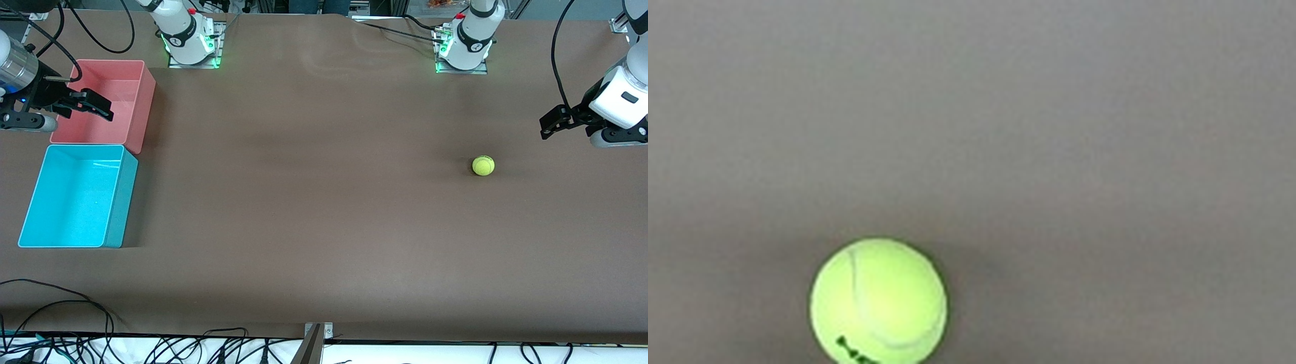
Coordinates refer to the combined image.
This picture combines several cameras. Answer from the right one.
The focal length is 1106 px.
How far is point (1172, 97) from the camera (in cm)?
55.0
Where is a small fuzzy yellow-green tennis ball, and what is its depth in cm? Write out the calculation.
Location: (879, 308)
Opposite edges: (808, 308), (948, 308)
Size in the image = 948 - 808 = 140 px
Actual size ~ 6.6 cm
Depth = focal length * actual size / size in the image = 1106 * 6.6 / 140 = 52.1 cm
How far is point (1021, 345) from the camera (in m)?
0.572
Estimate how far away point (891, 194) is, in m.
0.567
